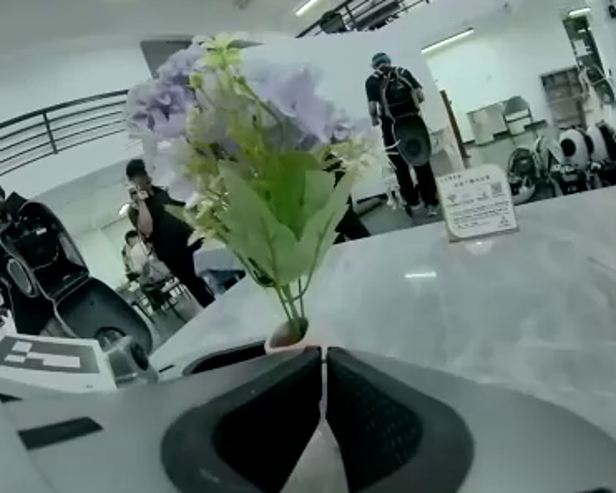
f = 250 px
> The surface at [386, 170] — depth?
Options: 10.1 feet | 18.2 feet
10.1 feet
> Give me the depth of the surface at [253, 145].
Options: 0.4 feet | 1.4 feet | 0.9 feet | 0.6 feet
0.4 feet
> Along the viewing direction, how far away is the surface at [474, 301]?
Options: 0.1 feet | 0.4 feet | 0.2 feet | 0.9 feet
0.9 feet
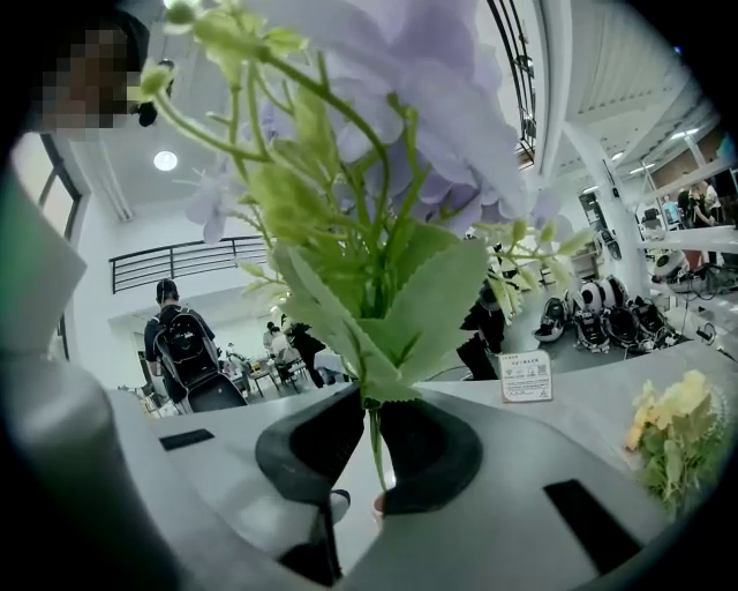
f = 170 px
> The surface at [323, 366] — depth?
Options: 5.2 feet | 3.1 feet
5.2 feet
> Give me the depth of the surface at [526, 322].
Options: 10.1 feet | 14.2 feet | 7.2 feet | 5.1 feet
7.2 feet
> Along the viewing direction, how far away is the surface at [253, 247]?
Options: 3.4 feet | 6.6 feet | 12.6 feet
12.6 feet
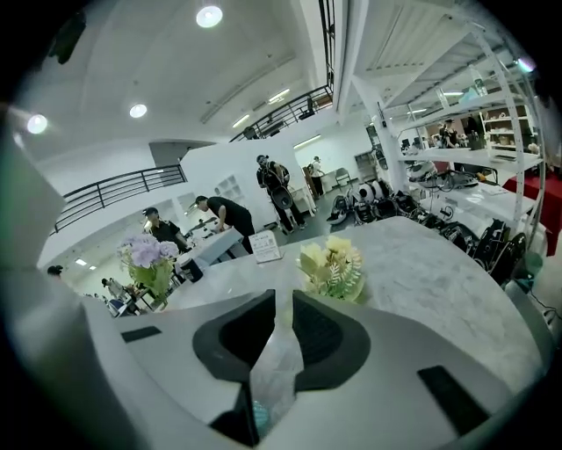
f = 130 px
> The surface at [199, 134] — depth?
Options: 8.0 feet | 16.4 feet | 33.4 feet
16.4 feet
> Give me the depth of the surface at [345, 283].
Options: 1.9 feet | 0.6 feet | 3.4 feet | 1.0 feet
0.6 feet
> Along the viewing direction, how far away is the surface at [263, 289]?
Options: 0.4 feet | 0.8 feet | 1.2 feet | 0.5 feet
1.2 feet
